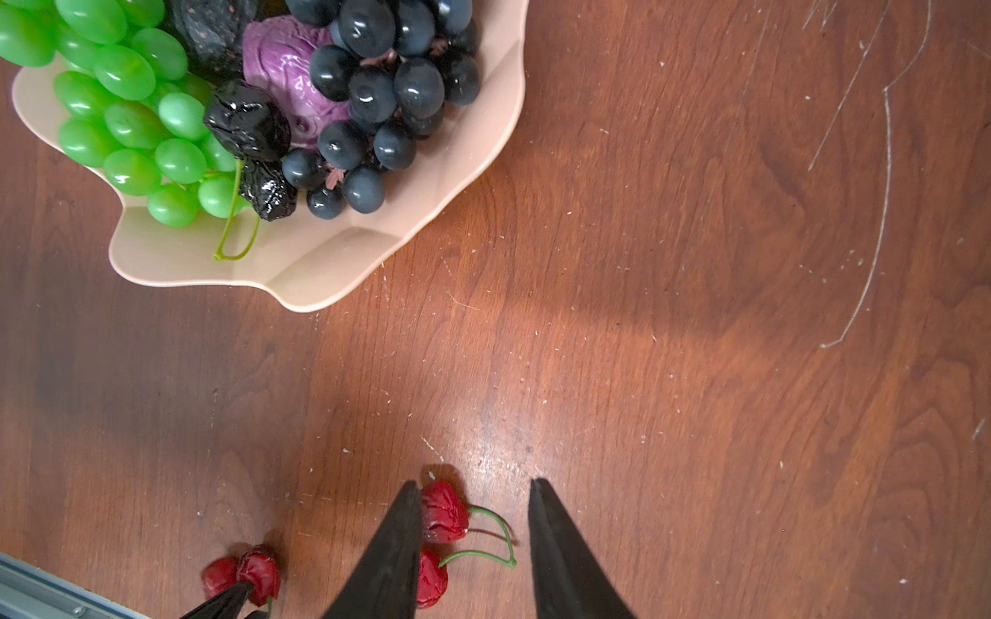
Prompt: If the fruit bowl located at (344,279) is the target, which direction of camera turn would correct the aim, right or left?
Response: left

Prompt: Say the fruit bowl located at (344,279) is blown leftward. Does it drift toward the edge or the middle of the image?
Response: the edge

